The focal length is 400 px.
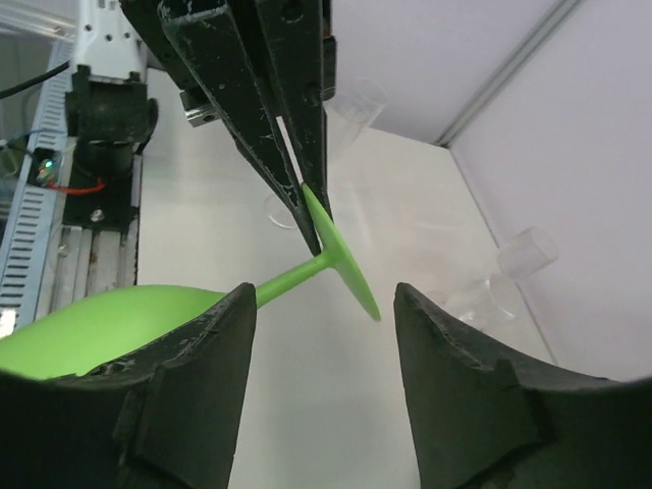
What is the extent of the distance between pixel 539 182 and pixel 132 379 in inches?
35.49

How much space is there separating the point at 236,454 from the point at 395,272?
0.38m

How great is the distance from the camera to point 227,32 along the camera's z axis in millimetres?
125

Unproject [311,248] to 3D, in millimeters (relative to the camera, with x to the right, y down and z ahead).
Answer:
(-9, 2, 193)

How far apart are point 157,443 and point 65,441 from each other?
19 mm

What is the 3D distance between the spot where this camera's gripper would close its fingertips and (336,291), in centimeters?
44.1

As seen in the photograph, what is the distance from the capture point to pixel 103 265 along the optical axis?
452 millimetres

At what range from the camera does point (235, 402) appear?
0.375 ft

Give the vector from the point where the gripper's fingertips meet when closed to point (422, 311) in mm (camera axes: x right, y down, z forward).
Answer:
(28, 2, -39)

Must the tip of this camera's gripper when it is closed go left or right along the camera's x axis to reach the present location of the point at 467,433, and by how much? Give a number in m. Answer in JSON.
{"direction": "right", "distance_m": 0.027}

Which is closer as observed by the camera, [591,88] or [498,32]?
[591,88]

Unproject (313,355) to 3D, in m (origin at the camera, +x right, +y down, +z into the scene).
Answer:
(-0.021, 0.143, 0.512)

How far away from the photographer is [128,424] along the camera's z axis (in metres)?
0.05

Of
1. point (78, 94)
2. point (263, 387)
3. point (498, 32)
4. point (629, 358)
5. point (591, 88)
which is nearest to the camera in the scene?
point (78, 94)

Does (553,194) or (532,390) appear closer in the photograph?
(532,390)

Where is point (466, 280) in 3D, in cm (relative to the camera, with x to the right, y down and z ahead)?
(25.7, 6.9, 74.7)

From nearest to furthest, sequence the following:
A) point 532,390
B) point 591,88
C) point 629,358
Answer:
point 532,390 → point 629,358 → point 591,88

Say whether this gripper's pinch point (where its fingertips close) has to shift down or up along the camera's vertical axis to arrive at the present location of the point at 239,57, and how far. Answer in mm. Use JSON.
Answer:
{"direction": "up", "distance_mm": 80}

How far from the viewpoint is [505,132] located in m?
0.90

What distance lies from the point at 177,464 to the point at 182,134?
2.029 ft

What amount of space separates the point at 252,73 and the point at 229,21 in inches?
0.79

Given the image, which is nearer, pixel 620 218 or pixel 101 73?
pixel 101 73

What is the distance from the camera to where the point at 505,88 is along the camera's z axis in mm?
911

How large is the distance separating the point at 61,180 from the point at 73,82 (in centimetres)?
14.5

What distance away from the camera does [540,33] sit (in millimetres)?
824

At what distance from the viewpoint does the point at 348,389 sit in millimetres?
508

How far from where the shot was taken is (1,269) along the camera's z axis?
15.75 inches
